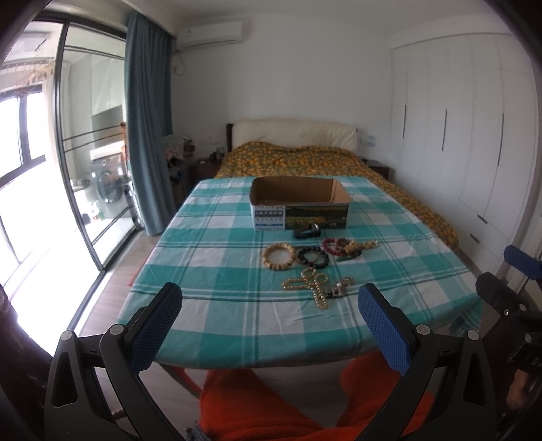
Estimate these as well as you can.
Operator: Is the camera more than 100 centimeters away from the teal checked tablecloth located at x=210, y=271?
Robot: nope
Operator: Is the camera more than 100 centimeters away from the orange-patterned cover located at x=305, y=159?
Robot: yep
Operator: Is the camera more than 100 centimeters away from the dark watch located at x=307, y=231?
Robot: nope
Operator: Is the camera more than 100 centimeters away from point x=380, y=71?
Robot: yep
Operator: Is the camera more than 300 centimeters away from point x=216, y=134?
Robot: nope
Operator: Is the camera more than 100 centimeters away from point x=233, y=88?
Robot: yep
